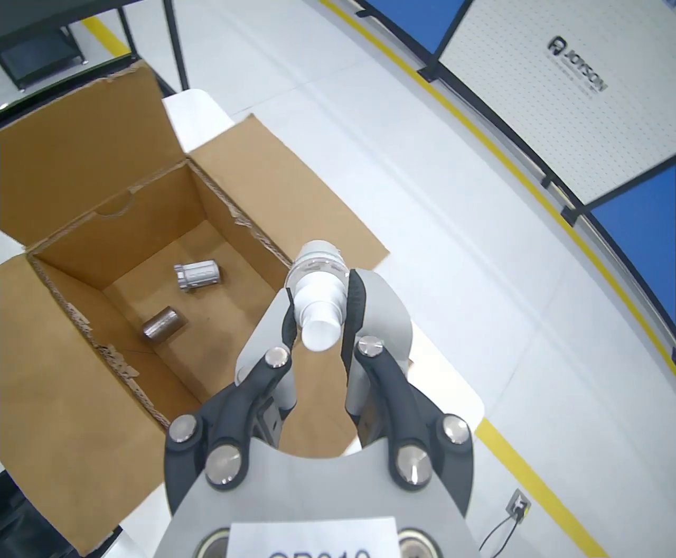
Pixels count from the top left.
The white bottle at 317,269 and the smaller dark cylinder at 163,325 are 373 mm apart.
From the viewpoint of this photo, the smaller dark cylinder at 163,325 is 389 mm away.
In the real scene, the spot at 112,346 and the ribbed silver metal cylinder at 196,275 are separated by 149 mm, point to point.
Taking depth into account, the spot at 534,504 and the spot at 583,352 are 876 mm apart.
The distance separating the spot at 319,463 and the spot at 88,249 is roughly 438 mm.
